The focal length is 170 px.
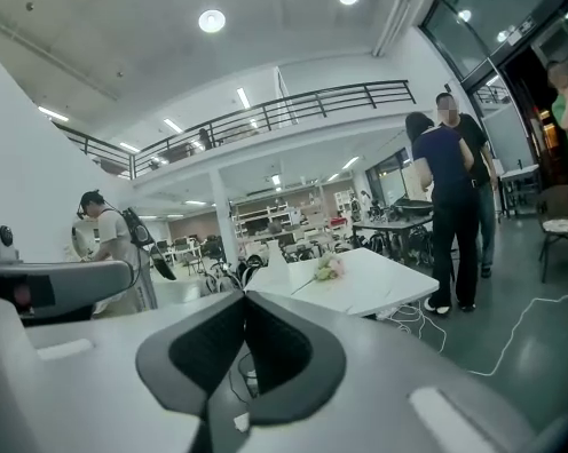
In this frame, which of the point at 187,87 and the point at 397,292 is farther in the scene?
the point at 187,87

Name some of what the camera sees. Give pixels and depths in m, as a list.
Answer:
- table [379,285]: 0.590 m
- flowers [325,268]: 0.737 m

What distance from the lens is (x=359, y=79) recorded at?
330.5 centimetres

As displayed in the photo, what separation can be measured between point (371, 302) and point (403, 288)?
122mm

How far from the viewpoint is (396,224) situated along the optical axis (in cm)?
156.0

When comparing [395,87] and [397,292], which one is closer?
[397,292]

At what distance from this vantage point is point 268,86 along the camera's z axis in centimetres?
468.6

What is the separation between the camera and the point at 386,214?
179.2cm

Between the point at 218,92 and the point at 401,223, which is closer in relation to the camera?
the point at 401,223

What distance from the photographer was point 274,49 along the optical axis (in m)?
2.97

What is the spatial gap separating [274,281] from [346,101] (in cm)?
417.8

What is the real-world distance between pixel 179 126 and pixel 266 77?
388.6 centimetres

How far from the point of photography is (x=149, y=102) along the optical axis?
3.10 metres

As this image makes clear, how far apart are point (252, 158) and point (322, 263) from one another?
307.0 centimetres

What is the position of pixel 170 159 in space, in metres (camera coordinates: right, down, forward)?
(-2.844, -1.672, 3.550)

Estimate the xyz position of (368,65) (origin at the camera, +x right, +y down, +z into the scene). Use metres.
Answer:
(2.386, -3.988, 3.256)

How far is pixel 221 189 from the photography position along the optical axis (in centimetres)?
327.9

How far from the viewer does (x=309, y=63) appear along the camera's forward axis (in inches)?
131.29
